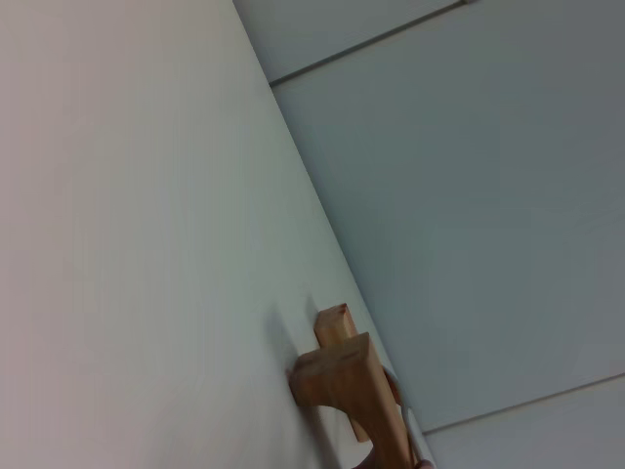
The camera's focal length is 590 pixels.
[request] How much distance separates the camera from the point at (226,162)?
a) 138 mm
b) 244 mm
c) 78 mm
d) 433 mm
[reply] b
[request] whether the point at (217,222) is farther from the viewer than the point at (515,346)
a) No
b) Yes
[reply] a
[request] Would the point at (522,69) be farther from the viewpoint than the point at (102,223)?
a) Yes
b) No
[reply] a
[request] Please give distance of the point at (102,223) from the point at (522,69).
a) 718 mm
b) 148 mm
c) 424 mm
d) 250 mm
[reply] c
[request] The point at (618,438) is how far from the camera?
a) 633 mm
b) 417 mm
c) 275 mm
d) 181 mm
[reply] a
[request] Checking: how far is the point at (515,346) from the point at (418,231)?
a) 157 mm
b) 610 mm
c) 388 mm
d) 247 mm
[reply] a
